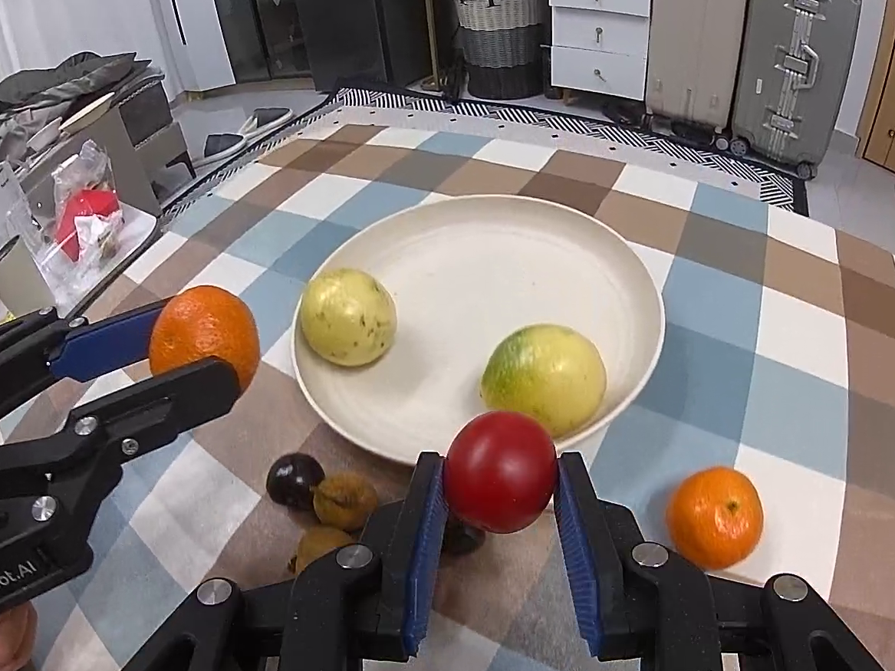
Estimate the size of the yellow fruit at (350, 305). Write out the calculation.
Physical span: about 5.7 cm
Opposite edges: (335, 366), (359, 270)
Span in the image = sqrt((359 - 335)^2 + (366 - 270)^2) = 99 px
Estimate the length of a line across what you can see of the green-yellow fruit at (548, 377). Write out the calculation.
Physical span: about 5.9 cm
Opposite edges: (493, 352), (603, 402)
Span in the image = sqrt((603 - 493)^2 + (402 - 352)^2) = 121 px
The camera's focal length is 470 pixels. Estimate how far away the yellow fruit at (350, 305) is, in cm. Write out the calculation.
Depth = focal length * physical span / span in the image = 470 * 5.7 / 99 = 27.1 cm
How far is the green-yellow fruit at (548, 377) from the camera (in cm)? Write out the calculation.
Depth = focal length * physical span / span in the image = 470 * 5.9 / 121 = 22.9 cm
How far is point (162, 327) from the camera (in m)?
0.10
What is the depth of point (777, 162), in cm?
150.9
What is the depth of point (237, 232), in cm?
41.4
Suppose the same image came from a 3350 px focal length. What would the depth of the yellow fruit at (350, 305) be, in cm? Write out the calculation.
Depth = focal length * physical span / span in the image = 3350 * 5.7 / 99 = 192.9 cm
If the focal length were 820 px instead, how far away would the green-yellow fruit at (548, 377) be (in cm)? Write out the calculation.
Depth = focal length * physical span / span in the image = 820 * 5.9 / 121 = 40.0 cm
